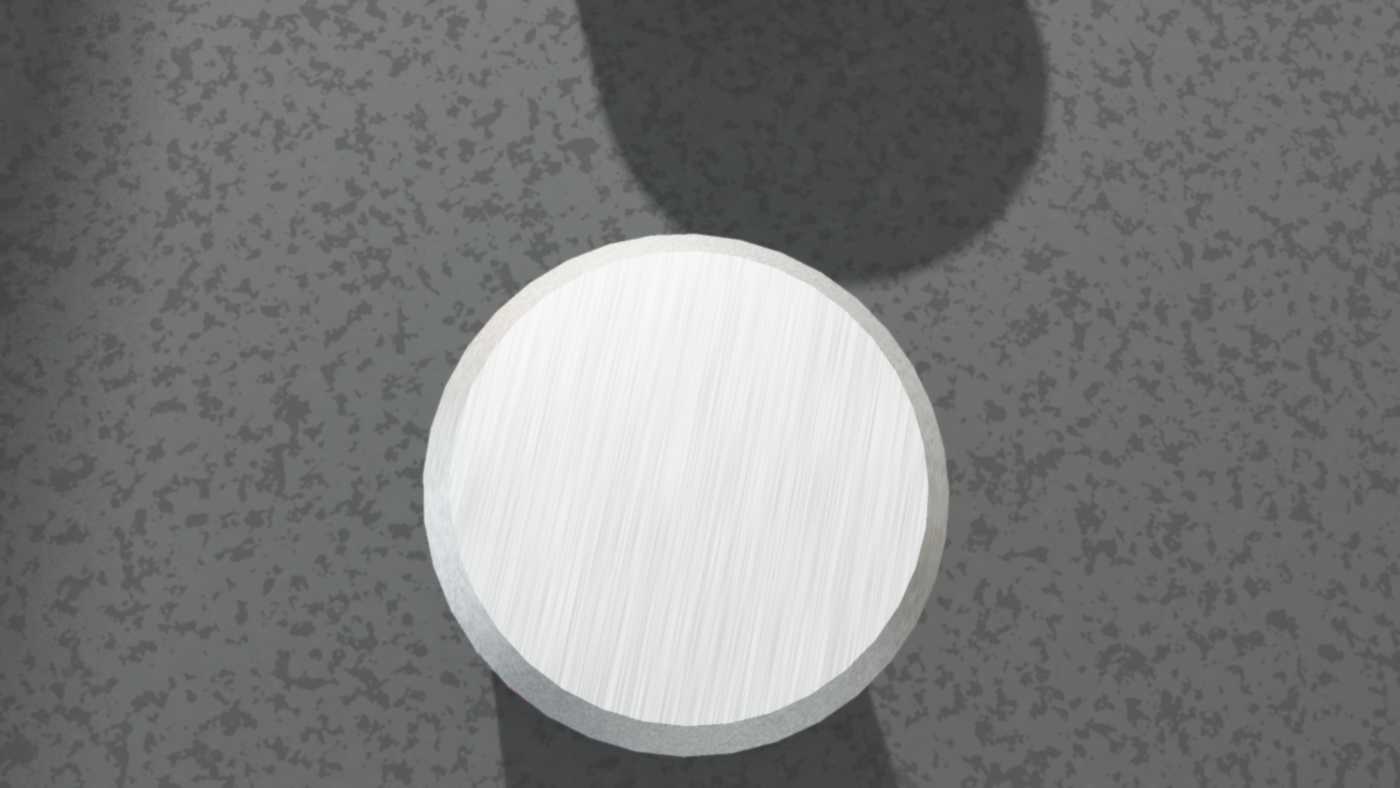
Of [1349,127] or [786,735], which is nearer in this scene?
[786,735]

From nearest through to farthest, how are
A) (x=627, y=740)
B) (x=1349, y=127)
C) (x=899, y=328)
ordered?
(x=627, y=740), (x=899, y=328), (x=1349, y=127)

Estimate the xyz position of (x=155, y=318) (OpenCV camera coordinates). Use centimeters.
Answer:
(-12.0, -1.7, 29.3)

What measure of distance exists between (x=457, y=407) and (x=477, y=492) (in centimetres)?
1.2

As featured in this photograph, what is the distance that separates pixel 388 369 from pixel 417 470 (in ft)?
0.078

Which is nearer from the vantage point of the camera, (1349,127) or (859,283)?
(859,283)

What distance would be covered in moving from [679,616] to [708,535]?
12mm

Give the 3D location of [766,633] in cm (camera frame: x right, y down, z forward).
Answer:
(0.9, 3.2, 17.9)

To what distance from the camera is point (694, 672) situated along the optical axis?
17.7cm

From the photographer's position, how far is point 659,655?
178mm

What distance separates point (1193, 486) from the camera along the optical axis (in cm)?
30.4

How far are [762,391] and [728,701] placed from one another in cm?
4.3

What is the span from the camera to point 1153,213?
319 millimetres

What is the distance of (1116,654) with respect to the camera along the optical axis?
294 millimetres

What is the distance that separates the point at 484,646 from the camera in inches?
7.03

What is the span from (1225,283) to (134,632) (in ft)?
0.844

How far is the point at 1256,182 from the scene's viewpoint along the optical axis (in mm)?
323

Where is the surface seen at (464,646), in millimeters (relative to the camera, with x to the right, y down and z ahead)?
(-50, 54, 283)

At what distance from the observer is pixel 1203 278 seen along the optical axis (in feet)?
1.038

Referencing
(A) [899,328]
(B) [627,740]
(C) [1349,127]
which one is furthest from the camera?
(C) [1349,127]

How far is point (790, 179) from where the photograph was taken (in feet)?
1.028

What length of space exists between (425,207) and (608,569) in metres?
0.150

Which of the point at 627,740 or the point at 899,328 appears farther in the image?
the point at 899,328
